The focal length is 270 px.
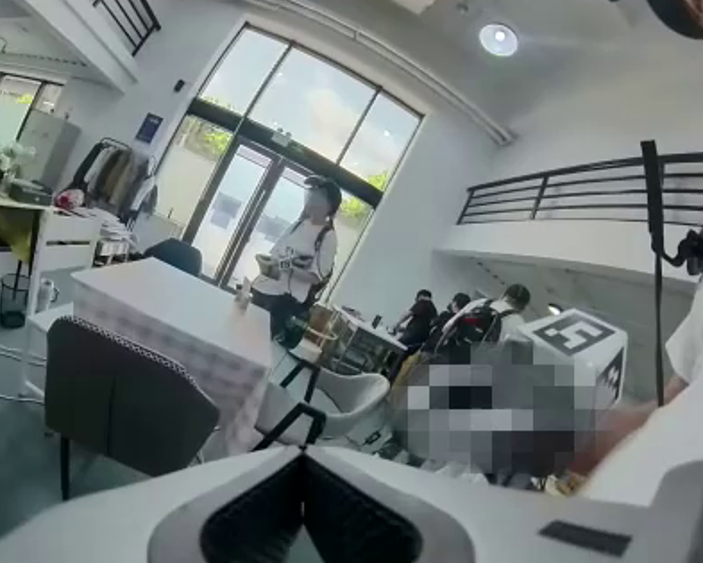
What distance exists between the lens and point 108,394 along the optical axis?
1.215ft

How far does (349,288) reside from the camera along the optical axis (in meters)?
4.352

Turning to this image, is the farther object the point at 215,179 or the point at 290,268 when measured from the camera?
the point at 215,179

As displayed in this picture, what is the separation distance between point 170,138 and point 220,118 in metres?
0.851

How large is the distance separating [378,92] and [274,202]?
270.1cm

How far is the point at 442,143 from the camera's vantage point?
14.982ft

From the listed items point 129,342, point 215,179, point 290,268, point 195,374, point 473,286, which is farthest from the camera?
point 473,286

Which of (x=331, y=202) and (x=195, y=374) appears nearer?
(x=195, y=374)

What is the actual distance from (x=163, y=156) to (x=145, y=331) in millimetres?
4309

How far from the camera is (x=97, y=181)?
2659mm

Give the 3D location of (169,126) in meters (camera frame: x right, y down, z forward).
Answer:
(-2.607, -2.459, 3.268)

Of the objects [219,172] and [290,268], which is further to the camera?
[219,172]

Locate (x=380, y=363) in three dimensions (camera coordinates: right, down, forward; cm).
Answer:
(40.2, 109.2, 351.9)

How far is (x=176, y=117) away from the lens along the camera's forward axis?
3.347 metres

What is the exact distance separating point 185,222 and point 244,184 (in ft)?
3.655

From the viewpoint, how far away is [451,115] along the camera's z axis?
456.9 centimetres

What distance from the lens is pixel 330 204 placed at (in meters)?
1.576

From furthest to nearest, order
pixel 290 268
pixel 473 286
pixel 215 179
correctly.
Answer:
pixel 473 286 → pixel 215 179 → pixel 290 268

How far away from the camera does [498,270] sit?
4.692 metres

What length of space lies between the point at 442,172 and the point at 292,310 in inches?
163.72

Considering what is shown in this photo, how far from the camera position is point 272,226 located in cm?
420.7

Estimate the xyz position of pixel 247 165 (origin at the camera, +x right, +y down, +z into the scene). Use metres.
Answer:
(-1.590, -1.904, 3.996)

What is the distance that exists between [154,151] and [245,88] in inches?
70.07
